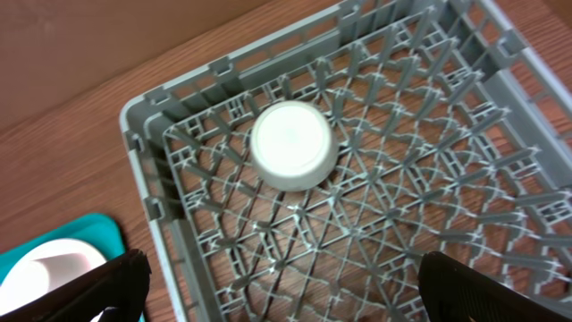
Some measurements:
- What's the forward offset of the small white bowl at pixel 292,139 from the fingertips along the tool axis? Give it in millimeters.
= 253
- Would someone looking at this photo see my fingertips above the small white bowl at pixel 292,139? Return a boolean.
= False
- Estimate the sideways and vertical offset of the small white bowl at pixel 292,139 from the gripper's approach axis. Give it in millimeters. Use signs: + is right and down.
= [9, 51]
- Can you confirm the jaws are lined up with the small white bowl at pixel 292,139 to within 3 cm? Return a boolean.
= False
